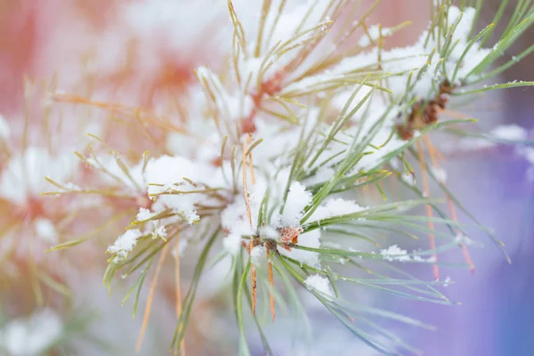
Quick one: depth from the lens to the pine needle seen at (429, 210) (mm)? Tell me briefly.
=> Depth: 188 millimeters.
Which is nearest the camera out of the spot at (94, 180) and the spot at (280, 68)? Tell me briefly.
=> the spot at (280, 68)
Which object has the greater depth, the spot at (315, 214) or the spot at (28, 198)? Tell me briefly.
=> The spot at (28, 198) is the more distant one.
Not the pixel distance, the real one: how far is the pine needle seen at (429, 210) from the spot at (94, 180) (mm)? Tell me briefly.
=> It's about 126 millimeters.
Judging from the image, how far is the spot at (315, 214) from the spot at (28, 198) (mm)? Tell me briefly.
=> Estimated: 120 millimeters.
